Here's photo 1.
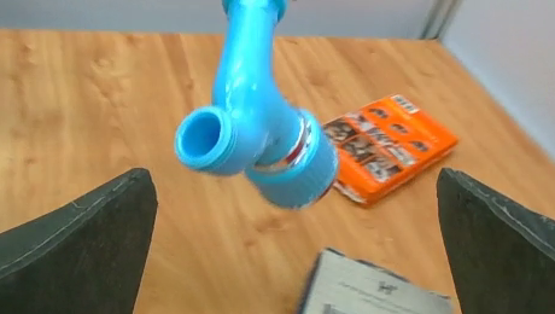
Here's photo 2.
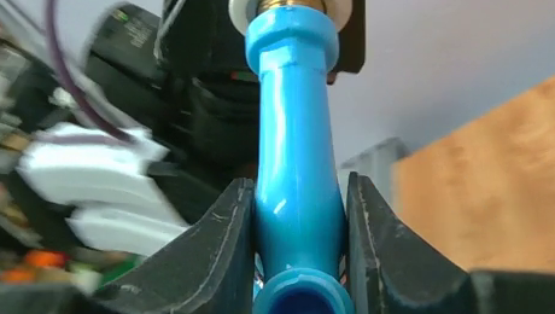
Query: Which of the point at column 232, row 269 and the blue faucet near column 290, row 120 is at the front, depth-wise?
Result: The point at column 232, row 269
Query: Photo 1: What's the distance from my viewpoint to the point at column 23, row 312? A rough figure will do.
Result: About 3 inches
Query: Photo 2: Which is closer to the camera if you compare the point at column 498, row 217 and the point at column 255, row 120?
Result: The point at column 255, row 120
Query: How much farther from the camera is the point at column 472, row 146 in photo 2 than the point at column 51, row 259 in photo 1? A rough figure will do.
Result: 19 inches
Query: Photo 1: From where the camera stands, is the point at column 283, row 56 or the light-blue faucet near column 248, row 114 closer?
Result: The light-blue faucet near column 248, row 114
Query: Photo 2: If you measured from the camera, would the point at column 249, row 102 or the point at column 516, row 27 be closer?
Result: The point at column 249, row 102
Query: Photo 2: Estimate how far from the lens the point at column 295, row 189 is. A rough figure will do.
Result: About 5 inches
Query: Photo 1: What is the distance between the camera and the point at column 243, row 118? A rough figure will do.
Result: About 7 inches
